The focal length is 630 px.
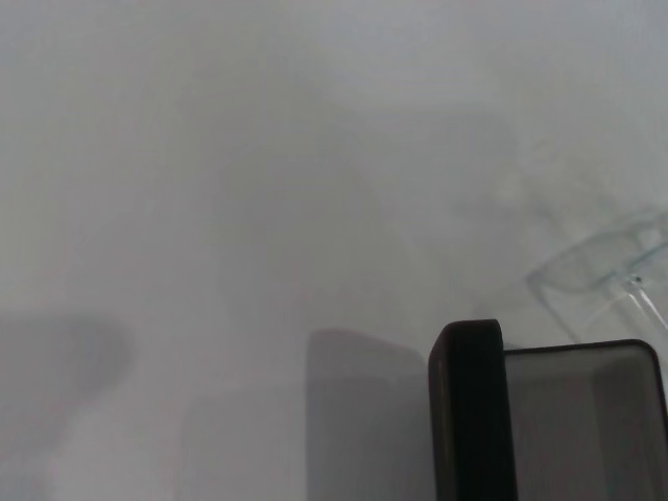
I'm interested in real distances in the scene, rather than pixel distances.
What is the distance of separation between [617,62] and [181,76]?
0.748ft

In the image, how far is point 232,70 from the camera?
31.0cm

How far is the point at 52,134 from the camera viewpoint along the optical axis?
289 millimetres

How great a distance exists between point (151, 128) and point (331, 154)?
8.4 cm

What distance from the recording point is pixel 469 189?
30.3 cm

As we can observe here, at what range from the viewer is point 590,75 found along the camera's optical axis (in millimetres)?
336

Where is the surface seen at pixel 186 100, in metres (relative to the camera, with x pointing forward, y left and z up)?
(0.301, 0.066, 0.072)

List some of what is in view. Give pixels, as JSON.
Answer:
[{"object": "case", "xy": [491, 419]}]

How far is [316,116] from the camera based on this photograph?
1.005 ft

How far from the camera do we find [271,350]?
26.9 centimetres

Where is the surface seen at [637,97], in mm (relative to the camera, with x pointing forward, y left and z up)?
(335, -162, 82)

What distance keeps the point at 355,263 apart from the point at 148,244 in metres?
0.091

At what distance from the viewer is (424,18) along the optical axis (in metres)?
0.334

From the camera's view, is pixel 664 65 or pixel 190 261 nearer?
pixel 190 261

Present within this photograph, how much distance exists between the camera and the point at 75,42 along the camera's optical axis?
1.003 ft

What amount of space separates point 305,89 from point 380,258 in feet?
0.304
